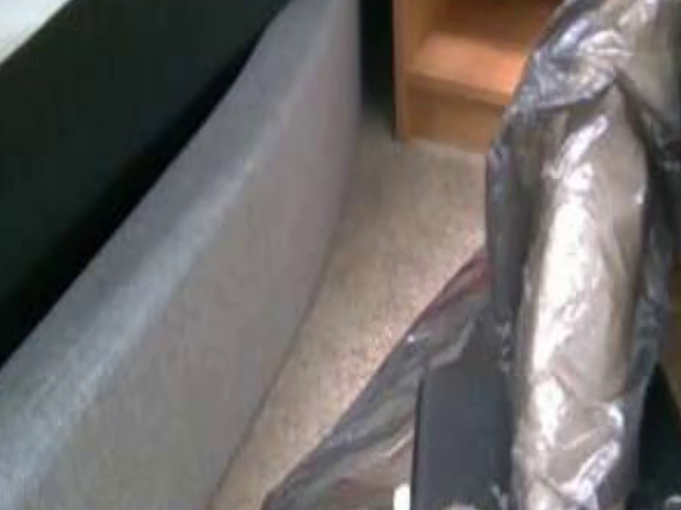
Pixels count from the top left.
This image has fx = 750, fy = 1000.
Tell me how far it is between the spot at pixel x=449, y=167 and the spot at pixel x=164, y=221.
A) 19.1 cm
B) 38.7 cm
B
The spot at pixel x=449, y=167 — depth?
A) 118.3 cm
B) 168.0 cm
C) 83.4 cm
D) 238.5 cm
C
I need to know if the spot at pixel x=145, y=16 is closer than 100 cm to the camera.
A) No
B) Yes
B
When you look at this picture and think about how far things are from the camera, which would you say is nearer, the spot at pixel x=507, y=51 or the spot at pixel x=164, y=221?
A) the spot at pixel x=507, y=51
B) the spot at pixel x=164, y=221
B
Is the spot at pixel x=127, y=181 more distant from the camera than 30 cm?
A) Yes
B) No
A
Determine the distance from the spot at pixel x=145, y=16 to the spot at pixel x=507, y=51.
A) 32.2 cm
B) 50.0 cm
B
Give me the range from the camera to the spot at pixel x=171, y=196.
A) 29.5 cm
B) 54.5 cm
B
